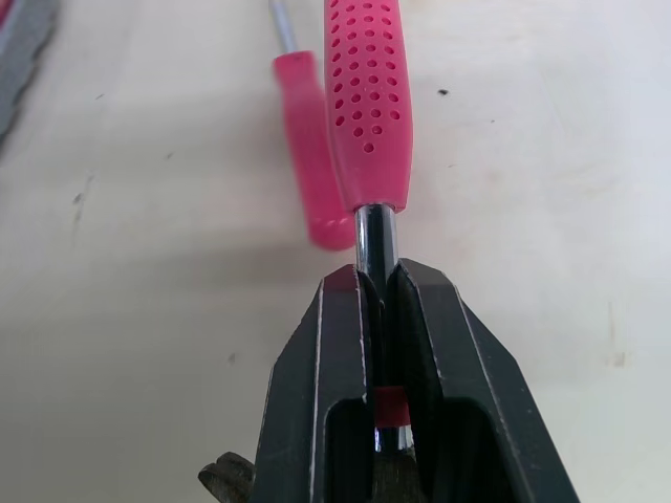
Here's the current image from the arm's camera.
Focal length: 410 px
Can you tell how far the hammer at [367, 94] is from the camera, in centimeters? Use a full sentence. The depth of the hammer at [367, 94] is 10.2 centimeters.
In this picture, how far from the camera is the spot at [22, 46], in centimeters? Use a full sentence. The range from the camera to the spot at [22, 46] is 17.2 centimeters.
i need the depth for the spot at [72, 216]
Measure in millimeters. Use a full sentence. The distance between the lens and the spot at [72, 216] is 149 millimeters.
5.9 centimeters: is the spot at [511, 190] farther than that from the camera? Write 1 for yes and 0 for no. 1
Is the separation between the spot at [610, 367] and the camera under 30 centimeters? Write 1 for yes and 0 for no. 1
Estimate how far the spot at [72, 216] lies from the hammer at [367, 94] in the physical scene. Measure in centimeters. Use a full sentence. Going straight from the hammer at [367, 94] to the spot at [72, 216] covers 11.7 centimeters.
